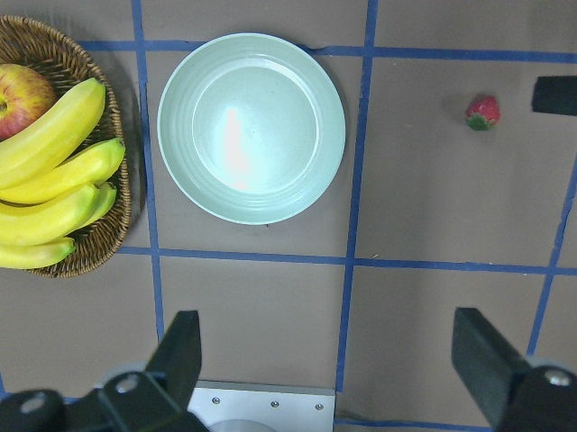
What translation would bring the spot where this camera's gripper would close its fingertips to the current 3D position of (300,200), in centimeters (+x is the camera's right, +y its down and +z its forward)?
(-0.6, -5.5, 30.5)

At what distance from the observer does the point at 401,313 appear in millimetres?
527

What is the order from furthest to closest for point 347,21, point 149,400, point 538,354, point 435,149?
point 538,354
point 435,149
point 347,21
point 149,400

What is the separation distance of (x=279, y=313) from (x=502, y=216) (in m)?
0.29

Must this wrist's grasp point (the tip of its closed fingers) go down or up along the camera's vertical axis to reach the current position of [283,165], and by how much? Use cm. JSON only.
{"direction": "up", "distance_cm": 9.4}

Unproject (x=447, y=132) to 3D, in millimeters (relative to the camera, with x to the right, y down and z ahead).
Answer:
(164, -89, 454)

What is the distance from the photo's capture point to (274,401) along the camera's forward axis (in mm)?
569

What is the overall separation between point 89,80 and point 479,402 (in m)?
0.42

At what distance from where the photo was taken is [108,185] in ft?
1.46

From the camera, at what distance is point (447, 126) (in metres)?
0.45

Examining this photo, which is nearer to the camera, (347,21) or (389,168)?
(347,21)

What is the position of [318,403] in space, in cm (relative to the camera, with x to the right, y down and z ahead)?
(3.1, 25.4, 56.5)

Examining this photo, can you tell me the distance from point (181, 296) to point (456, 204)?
1.151ft

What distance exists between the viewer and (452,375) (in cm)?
55.3

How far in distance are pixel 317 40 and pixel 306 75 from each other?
0.04m

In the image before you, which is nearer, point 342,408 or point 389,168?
point 389,168

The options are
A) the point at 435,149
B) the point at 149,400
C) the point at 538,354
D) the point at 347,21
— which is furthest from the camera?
the point at 538,354

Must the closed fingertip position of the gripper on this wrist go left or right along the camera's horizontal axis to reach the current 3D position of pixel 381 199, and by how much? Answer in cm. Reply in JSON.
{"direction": "right", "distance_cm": 8.7}

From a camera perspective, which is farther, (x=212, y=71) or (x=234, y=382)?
(x=234, y=382)

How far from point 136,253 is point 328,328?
0.26 m

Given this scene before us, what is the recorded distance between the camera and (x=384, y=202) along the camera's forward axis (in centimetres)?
48.2

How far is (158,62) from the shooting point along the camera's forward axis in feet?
1.46

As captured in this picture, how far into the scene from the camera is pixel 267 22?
0.43 meters

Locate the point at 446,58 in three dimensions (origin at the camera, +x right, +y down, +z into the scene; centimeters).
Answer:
(15.5, -16.0, 43.1)

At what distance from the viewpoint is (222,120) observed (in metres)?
0.45

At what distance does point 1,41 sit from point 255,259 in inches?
13.82

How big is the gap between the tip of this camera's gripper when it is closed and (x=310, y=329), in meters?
0.40
